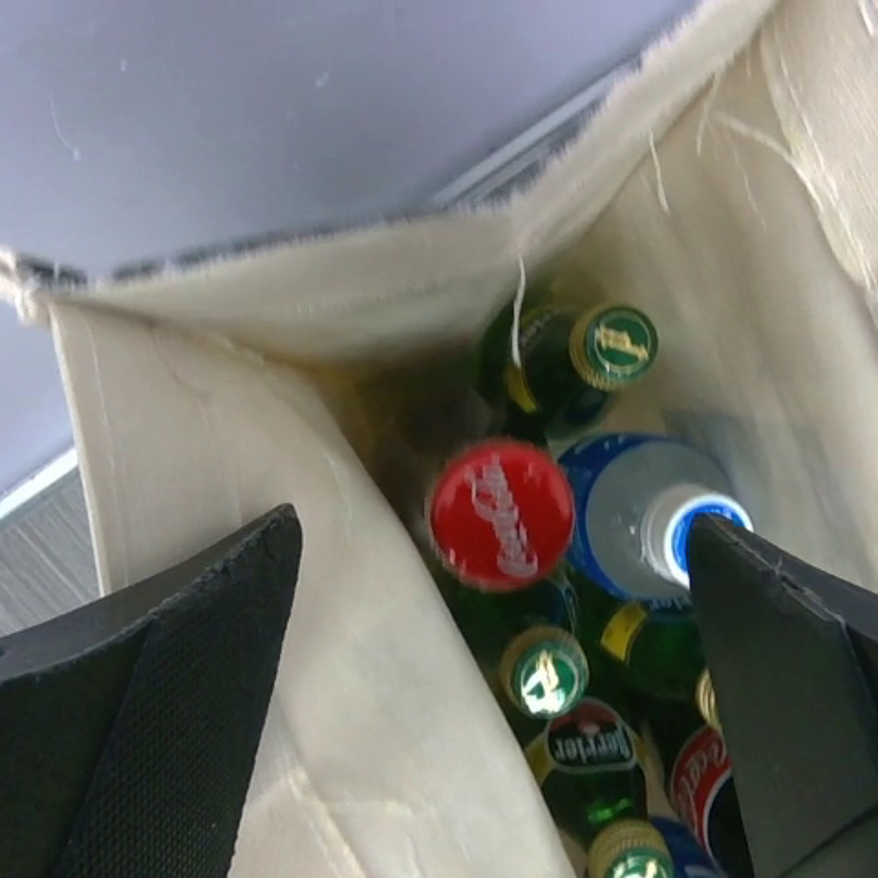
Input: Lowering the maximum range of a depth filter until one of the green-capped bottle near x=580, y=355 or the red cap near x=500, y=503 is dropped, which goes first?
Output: The green-capped bottle
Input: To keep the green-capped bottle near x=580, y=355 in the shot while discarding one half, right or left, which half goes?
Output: Left
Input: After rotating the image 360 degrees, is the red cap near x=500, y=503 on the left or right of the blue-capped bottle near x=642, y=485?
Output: Left
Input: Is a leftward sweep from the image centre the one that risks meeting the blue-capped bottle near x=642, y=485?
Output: No
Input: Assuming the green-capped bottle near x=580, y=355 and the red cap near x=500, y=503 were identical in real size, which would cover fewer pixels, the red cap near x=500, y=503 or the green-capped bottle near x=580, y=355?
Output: The green-capped bottle
